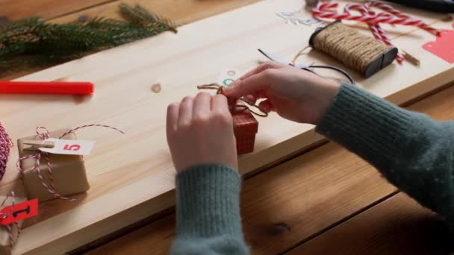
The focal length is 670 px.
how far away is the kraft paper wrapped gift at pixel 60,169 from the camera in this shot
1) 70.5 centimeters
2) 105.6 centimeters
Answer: 1
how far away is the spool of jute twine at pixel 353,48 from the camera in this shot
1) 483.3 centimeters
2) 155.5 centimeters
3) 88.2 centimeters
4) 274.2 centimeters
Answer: 3
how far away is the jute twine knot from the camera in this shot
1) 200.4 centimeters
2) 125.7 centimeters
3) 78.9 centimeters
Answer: 3
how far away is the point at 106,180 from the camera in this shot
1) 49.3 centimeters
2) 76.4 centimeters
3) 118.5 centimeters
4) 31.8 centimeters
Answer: 2
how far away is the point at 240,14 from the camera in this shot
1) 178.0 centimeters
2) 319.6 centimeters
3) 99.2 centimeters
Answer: 3
